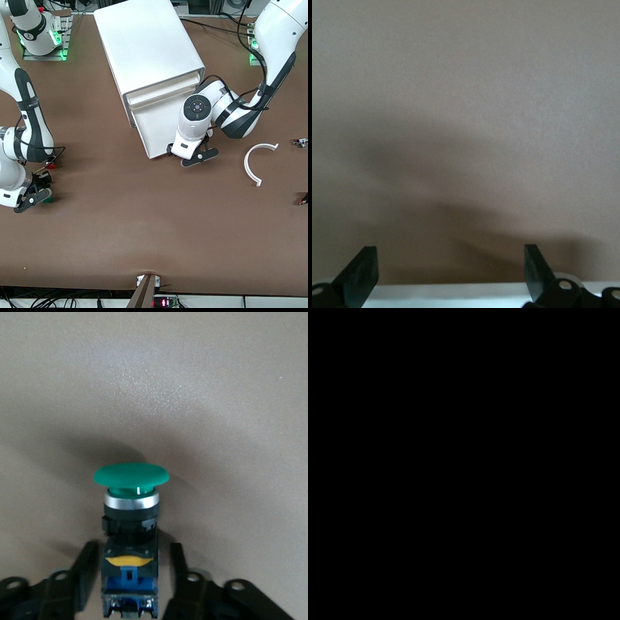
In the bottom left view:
The depth of the spot at pixel (228,334) is 5 inches.
The distance between the lens and the spot at pixel (153,593) is 5 inches.
Comparing the spot at pixel (301,392) and the spot at pixel (14,568), the more distant object is the spot at pixel (14,568).
Measured from the camera, the green button at pixel (131,476) is 5 inches away.
In camera coordinates, the spot at pixel (242,502) has a depth of 6 inches.
